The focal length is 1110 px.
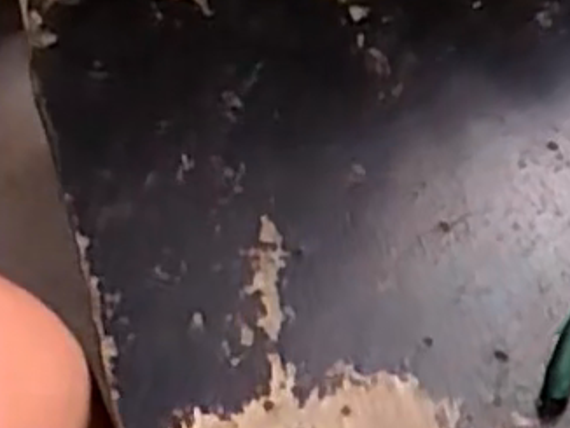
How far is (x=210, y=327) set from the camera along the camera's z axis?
0.434 metres

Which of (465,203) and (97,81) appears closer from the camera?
(465,203)

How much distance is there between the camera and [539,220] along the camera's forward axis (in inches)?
18.81

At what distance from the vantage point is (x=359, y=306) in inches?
17.40

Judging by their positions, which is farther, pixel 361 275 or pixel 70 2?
pixel 70 2

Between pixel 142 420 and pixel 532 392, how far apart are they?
0.474ft

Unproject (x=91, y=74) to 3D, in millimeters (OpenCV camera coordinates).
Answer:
(-94, -68, 555)

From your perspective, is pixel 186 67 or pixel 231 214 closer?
pixel 231 214

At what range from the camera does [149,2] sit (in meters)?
0.596

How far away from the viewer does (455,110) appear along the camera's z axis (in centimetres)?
53.8

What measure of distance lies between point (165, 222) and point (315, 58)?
0.454 feet

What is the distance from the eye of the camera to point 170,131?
515mm

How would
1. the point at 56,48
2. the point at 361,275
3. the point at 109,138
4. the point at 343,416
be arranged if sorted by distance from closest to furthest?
the point at 343,416 → the point at 361,275 → the point at 109,138 → the point at 56,48

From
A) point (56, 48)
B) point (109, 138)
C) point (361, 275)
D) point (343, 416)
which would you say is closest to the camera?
point (343, 416)

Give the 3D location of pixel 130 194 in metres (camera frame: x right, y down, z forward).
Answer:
(-0.067, -0.008, 0.490)

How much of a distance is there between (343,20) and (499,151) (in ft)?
0.429

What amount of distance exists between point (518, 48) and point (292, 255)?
7.57 inches

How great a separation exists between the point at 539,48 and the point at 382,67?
8.7 centimetres

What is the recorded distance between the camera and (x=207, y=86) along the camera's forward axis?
0.543 m

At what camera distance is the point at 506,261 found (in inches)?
18.21

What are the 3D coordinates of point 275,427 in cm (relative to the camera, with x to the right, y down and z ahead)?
(-0.3, 7.7, 40.0)

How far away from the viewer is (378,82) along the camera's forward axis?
54.6 cm

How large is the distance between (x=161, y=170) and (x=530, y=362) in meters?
0.186
